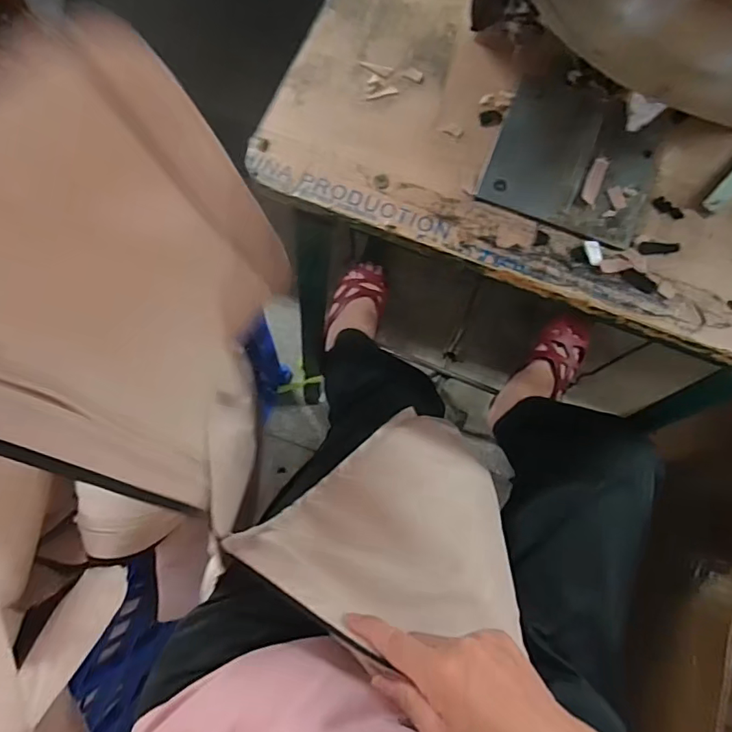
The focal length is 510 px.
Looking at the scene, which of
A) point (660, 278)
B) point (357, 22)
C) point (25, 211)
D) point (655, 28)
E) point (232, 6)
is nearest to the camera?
point (655, 28)

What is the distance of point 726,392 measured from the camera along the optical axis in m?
0.449

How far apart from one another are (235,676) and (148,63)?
1.373 ft

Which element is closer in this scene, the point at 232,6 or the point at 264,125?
the point at 264,125

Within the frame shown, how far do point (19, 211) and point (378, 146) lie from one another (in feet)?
0.836

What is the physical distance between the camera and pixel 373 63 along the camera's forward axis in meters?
0.414

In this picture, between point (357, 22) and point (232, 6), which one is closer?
point (357, 22)

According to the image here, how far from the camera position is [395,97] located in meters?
0.410

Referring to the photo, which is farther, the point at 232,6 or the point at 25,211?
the point at 232,6

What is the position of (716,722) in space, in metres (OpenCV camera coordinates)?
(0.303, 0.308, 0.440)

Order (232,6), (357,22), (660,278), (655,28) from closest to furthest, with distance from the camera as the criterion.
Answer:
(655,28)
(660,278)
(357,22)
(232,6)

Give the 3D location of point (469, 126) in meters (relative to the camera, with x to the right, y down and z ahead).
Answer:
(0.082, -0.188, 0.401)

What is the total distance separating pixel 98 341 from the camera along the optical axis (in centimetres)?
41.1

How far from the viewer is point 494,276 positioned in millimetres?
378

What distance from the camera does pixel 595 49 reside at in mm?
214

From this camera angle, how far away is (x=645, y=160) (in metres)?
0.395

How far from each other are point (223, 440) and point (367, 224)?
252mm

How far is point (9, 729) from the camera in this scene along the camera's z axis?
0.308 metres

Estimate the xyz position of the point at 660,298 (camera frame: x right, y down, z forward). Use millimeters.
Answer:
(212, -48, 368)

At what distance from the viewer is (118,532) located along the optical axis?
1.795 feet

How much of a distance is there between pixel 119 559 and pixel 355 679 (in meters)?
0.312

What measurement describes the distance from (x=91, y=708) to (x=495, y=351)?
0.893 m

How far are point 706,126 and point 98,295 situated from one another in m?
0.497
